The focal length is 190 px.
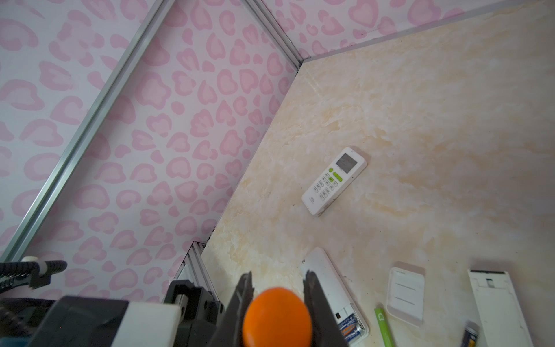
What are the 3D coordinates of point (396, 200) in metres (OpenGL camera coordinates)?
(0.188, -0.038, -0.303)

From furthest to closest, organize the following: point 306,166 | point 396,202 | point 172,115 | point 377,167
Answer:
1. point 172,115
2. point 306,166
3. point 377,167
4. point 396,202

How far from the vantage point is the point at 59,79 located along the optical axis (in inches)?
17.19

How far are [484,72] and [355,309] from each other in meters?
0.379

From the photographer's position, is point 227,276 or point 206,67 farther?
point 206,67

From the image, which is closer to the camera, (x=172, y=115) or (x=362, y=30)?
(x=362, y=30)

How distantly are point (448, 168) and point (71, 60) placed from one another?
2.500 feet

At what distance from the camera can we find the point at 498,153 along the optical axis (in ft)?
0.800

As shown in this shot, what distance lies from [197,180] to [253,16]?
53.1cm

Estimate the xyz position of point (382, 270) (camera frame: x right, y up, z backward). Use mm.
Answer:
(153, -129, -278)

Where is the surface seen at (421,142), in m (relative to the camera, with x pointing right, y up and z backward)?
(0.233, 0.047, -0.311)

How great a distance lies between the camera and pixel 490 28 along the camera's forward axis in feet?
1.017

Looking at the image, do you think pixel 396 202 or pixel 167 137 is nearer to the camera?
pixel 396 202

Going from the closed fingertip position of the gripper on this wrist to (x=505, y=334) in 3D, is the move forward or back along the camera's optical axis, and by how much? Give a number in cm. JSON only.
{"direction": "forward", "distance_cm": 8.0}

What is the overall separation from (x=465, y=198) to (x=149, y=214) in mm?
733

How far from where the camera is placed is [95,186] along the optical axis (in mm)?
518

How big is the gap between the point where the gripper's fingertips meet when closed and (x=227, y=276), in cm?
46.5

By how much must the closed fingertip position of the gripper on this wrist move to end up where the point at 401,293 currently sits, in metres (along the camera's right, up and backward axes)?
(0.165, -0.096, -0.159)

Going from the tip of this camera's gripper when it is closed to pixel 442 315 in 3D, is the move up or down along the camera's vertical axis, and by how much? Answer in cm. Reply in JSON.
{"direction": "down", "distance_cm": 10.0}

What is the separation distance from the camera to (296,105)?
23.74 inches

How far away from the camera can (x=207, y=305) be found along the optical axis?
0.597 feet

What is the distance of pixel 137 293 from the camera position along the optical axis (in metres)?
0.636

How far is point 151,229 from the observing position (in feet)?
2.021

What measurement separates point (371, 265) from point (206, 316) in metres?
0.235

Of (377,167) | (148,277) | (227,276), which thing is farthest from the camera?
(148,277)

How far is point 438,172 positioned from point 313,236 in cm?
22.1

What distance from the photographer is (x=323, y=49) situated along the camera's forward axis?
63.5 cm
